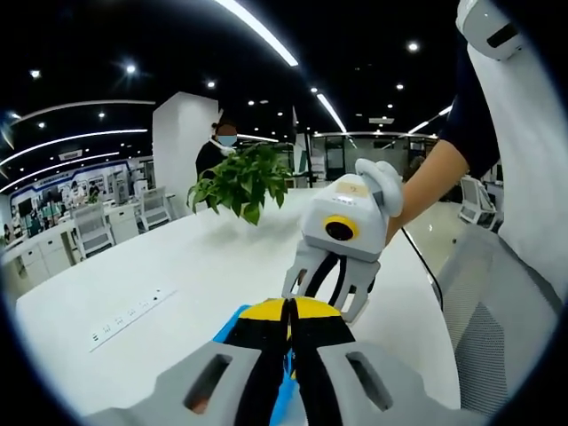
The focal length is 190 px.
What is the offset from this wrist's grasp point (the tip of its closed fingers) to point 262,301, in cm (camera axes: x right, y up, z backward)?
(-5.5, -11.8, -23.1)

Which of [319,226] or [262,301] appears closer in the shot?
[319,226]

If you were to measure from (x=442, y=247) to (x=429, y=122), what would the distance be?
4.578 metres

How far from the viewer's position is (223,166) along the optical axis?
2.174ft

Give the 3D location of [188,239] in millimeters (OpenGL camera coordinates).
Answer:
(-412, -106, -697)

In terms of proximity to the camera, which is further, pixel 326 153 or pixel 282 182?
pixel 326 153

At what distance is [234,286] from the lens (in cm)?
39.8

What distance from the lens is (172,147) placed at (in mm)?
2666

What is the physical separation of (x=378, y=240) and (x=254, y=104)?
183.92 inches

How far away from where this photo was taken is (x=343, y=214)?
0.130 meters

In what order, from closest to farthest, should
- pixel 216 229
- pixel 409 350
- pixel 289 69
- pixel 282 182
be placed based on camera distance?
pixel 409 350
pixel 282 182
pixel 216 229
pixel 289 69

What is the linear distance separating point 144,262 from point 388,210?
69.3 cm

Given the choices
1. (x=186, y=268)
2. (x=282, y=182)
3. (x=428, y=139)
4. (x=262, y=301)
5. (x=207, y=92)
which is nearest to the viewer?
(x=262, y=301)

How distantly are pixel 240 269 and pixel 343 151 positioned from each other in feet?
18.477

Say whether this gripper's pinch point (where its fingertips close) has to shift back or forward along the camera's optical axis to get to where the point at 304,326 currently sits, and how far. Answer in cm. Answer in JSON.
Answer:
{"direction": "back", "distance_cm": 4.2}

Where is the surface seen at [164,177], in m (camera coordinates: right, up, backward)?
(-2.283, 0.663, -2.888)

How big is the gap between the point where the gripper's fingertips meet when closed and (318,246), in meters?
0.071

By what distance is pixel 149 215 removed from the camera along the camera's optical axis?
7.073ft

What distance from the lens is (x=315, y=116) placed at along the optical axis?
5.024m

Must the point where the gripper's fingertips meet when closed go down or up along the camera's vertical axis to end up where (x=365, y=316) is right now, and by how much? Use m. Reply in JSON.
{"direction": "down", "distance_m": 0.124}

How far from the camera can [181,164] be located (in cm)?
270.2

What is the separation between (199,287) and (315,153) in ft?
18.448

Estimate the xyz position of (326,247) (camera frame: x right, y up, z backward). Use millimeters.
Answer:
(35, -31, -169)

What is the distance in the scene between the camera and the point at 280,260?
51.0cm

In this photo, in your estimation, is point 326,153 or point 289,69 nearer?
point 289,69

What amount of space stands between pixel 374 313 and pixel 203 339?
0.994ft

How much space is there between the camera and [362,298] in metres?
0.144
